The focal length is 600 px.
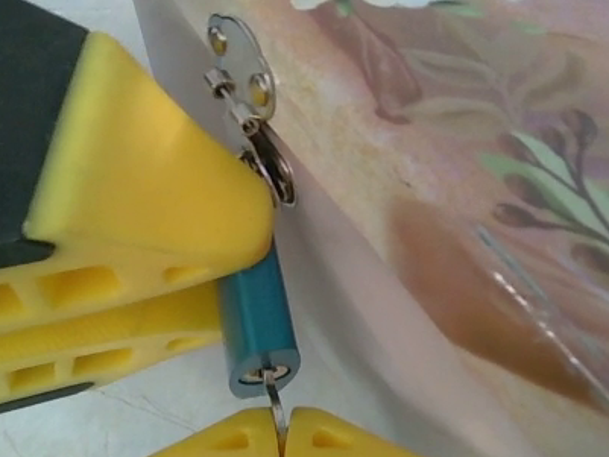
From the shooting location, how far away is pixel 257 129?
10.1 centimetres

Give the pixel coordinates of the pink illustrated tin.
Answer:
[521, 79]

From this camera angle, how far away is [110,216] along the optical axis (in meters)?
0.07

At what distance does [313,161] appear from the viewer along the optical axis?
0.08 meters

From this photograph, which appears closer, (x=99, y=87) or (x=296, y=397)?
(x=99, y=87)

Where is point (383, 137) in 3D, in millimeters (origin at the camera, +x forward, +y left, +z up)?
(73, -9, 11)

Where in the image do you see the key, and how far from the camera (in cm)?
(275, 398), 9.6 cm

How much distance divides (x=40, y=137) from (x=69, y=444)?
6.44 inches

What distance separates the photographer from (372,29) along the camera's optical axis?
0.09 meters

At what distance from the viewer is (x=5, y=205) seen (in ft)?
0.22

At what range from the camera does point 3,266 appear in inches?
2.64

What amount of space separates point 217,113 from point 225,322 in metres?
0.05

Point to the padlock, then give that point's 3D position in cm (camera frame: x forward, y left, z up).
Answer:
(252, 315), at (9.4, 0.8, -1.4)

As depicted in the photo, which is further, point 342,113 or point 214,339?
point 214,339

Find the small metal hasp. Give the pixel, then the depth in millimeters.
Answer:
(237,64), 97 millimeters

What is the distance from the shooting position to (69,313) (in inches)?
3.31

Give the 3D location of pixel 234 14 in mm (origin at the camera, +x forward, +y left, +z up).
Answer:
(93, 11, 34)

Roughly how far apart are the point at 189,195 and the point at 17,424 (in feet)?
0.57

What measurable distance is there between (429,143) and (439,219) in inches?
0.41

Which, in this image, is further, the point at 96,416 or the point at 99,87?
the point at 96,416

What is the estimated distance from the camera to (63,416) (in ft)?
0.68
